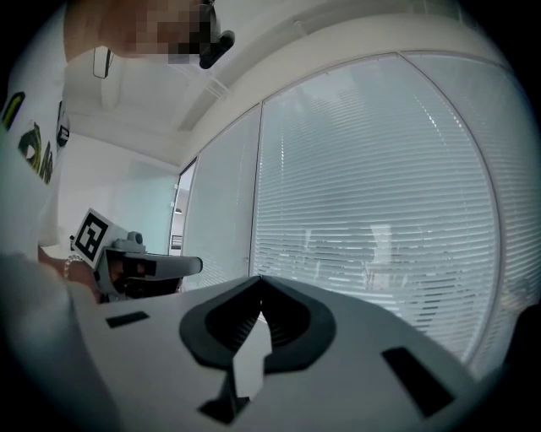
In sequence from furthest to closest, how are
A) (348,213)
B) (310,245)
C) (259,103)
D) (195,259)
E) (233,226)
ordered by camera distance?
1. (259,103)
2. (233,226)
3. (310,245)
4. (348,213)
5. (195,259)

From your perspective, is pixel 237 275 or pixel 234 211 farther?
pixel 234 211

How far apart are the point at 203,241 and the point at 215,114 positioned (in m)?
1.904

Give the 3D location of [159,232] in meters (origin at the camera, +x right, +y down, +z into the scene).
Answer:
(-2.059, 0.329, 1.930)

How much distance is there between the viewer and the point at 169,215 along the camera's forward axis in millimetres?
2081

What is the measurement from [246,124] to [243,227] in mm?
912

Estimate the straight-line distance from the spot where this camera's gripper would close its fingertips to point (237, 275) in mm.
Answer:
735

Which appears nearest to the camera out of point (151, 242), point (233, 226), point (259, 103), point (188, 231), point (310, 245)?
point (310, 245)

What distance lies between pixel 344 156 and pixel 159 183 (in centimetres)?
289.3

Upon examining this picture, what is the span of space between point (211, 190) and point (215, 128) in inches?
36.87

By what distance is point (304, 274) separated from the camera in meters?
0.505

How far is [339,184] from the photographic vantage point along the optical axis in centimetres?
47.9

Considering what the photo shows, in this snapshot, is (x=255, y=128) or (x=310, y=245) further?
(x=255, y=128)

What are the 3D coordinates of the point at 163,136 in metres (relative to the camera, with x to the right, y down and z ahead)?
(-2.341, -1.734, 2.055)

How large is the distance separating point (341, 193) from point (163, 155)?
10.531 ft

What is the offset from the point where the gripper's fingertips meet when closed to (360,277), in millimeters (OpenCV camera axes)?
(332, 171, 269)

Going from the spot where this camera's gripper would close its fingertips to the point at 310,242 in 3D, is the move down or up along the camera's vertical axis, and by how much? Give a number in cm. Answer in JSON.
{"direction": "down", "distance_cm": 6.4}

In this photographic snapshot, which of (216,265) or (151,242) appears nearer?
(216,265)

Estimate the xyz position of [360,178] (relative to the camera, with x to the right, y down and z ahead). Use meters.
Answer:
(0.354, -0.143, 0.429)

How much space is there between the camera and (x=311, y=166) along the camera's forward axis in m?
0.568

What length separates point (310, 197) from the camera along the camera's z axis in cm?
54.9

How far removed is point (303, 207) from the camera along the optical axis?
562mm

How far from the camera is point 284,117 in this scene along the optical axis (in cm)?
72.9

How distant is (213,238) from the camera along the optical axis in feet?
3.205

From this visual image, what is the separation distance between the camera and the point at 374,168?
398 millimetres

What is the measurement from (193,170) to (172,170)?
112.4 cm

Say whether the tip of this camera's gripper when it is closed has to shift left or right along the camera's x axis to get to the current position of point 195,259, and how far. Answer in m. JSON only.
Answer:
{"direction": "left", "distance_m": 0.100}
